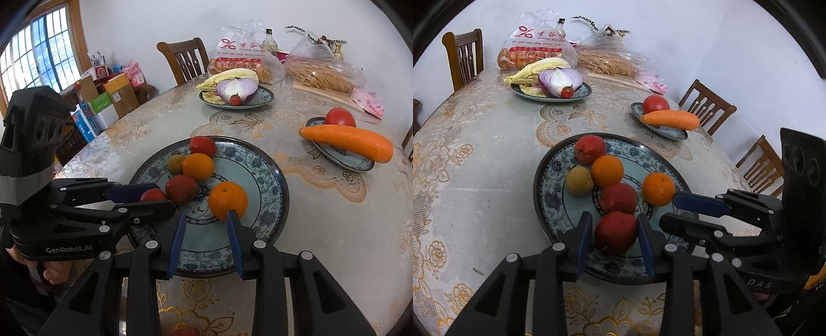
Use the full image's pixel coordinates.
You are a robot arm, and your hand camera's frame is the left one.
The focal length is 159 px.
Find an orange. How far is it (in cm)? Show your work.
Position in the image: (228, 200)
Opposite edges: (208, 204), (247, 196)
Size in the image = sqrt((247 - 208)^2 + (204 - 196)^2) = 40 px
True size ≈ 3.5 cm
Distance = focal length * true size / size in the image = 159 * 3.5 / 40 = 13.9 cm
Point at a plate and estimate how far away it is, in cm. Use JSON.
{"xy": [268, 181], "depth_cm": 16.4}
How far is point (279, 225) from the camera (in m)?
0.12
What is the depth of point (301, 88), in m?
0.39
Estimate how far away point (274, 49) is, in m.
0.53
